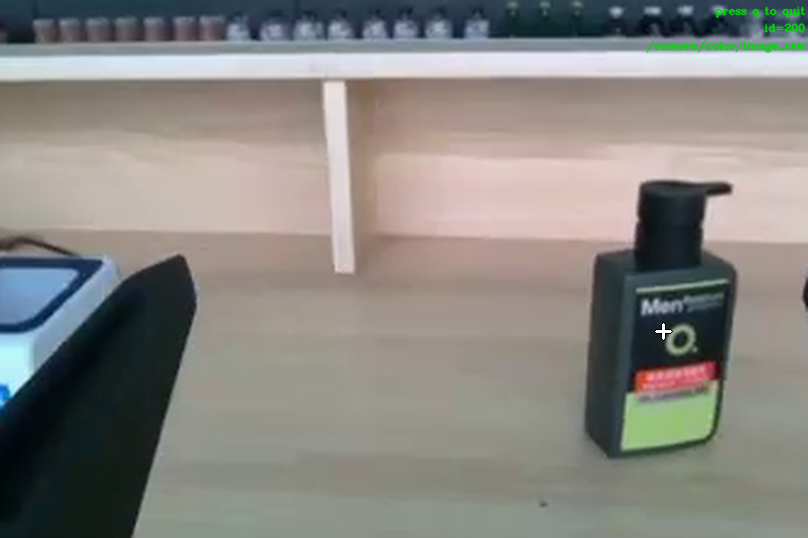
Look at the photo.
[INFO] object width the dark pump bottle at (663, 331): 65 millimetres
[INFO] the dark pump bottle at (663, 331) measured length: 127 millimetres
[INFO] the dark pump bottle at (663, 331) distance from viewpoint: 357 millimetres
